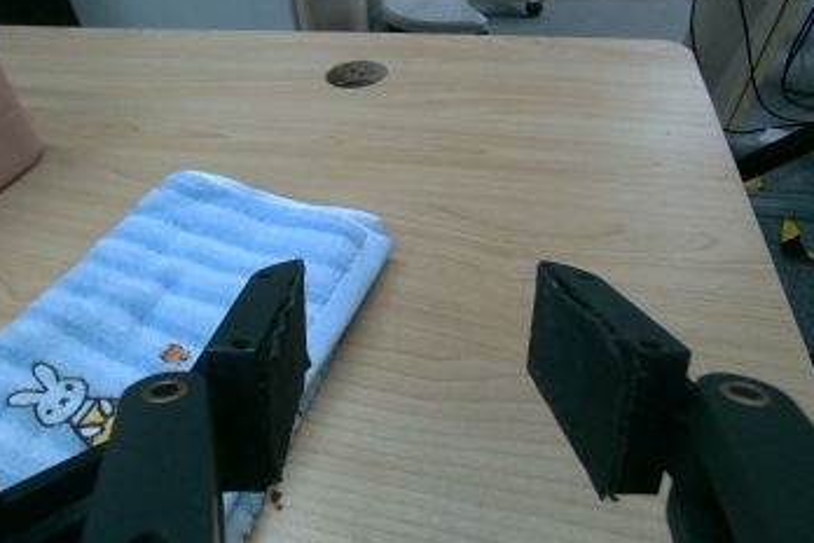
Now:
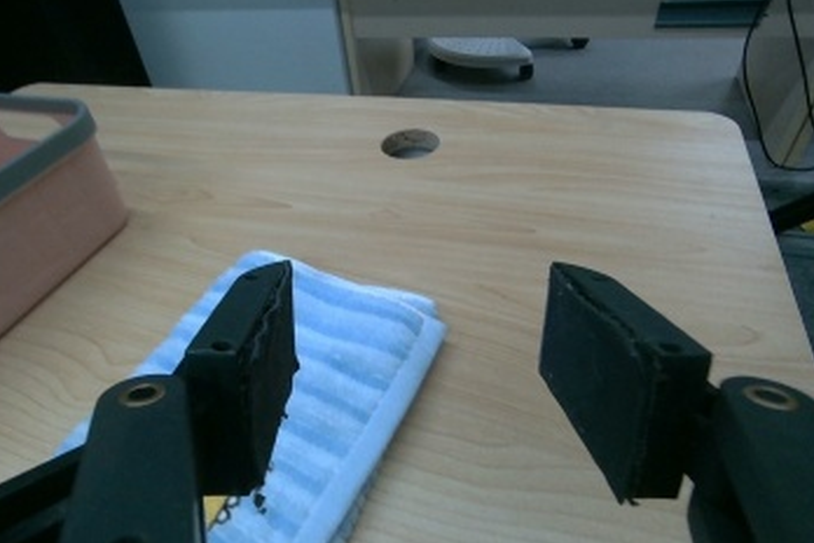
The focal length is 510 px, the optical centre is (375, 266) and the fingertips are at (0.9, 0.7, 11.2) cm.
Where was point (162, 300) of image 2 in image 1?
[78, 232]
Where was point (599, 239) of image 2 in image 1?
[553, 157]
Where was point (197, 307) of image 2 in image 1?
[114, 231]
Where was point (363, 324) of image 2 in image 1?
[301, 239]
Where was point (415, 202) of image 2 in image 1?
[360, 128]
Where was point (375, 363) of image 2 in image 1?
[313, 277]
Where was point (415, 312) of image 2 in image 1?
[357, 225]
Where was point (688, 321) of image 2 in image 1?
[645, 229]
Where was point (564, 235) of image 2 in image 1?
[517, 154]
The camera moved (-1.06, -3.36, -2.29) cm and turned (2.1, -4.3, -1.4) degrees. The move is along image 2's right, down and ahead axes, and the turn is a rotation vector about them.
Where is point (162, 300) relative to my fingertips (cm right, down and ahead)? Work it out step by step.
In image 1: (78, 232)
Lens distortion: small
With the camera's turn undone = (78, 232) rotated by (-2.1, 4.3, 1.4) degrees = (128, 245)
Shift in y = 245 − 300 = -55 px
Pixels from centre = 245 − 266 = -21 px
Depth = (focal length × move down − pixels from centre × move ahead) / shift = (510 × (-3.36) − (-21) × (-2.29)) / (-55) = (-1713.6 − 48.09) / (-55) = -1761.69 / (-55) = 32.0 cm
Right of the camera = (x − centre x) × depth / focal length = (162 − 375) × 32.0 / 510 = -13.4 cm
Down from the camera = (y − centre y) × depth / focal length = (300 − 266) × 32.0 / 510 = 2.1 cm
Offset = (right, down, depth) − fingertips = (-13.4, 2.1, 32.0) − (0.9, 0.7, 11.2) = (-14.3, 1.4, 20.8) cm
Would the fingertips close on that exact spot? no
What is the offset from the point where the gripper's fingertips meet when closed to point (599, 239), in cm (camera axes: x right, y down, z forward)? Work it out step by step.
In image 1: (553, 157)
Lens distortion: small
With the camera's turn undone = (553, 157) rotated by (-2.1, 4.3, 1.4) degrees = (598, 178)
Shift in y = 178 − 239 = -61 px
Pixels from centre = 178 − 266 = -88 px
Depth = (focal length × move down − pixels from centre × move ahead) / shift = (510 × (-3.36) − (-88) × (-2.29)) / (-61) = (-1713.6 − 201.52) / (-61) = -1915.12 / (-61) = 31.4 cm
Right of the camera = (x − centre x) × depth / focal length = (599 − 375) × 31.4 / 510 = 13.8 cm
Down from the camera = (y − centre y) × depth / focal length = (239 − 266) × 31.4 / 510 = -1.7 cm
Offset = (right, down, depth) − fingertips = (13.8, -1.7, 31.4) − (0.9, 0.7, 11.2) = (12.9, -2.4, 20.2) cm
Would the fingertips close on that exact spot? no
